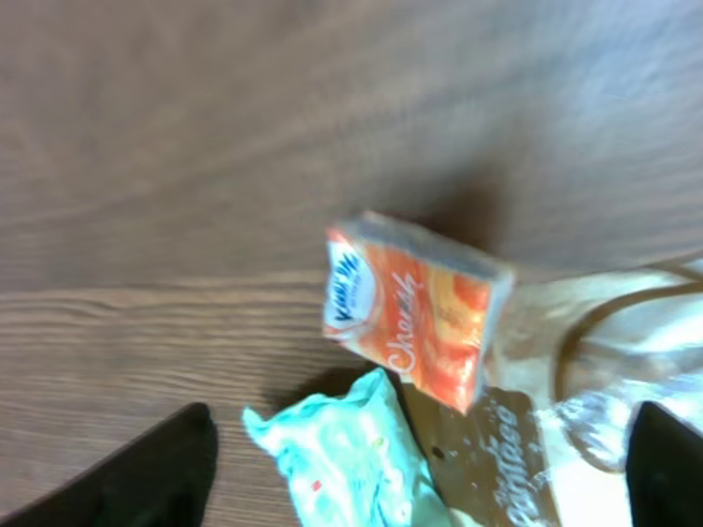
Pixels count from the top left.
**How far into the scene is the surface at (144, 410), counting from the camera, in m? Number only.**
0.291

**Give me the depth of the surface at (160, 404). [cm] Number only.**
28.5

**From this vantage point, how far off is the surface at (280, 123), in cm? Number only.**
21.5

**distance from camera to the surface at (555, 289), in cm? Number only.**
19.1

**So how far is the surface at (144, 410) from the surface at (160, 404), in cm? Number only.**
1.4

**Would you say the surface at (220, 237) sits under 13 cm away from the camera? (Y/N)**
N

